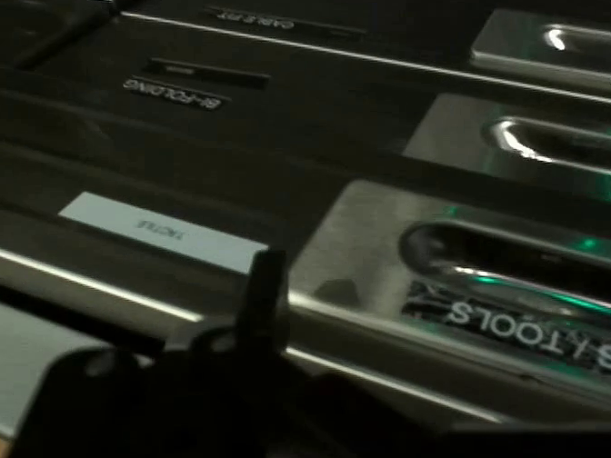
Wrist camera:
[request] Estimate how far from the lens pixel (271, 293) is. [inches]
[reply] 5.2in
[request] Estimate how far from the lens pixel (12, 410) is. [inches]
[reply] 7.2in
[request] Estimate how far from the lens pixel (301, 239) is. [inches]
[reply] 8.8in
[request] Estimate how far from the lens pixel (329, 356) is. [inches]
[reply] 7.3in
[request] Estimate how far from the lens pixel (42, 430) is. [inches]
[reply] 3.6in
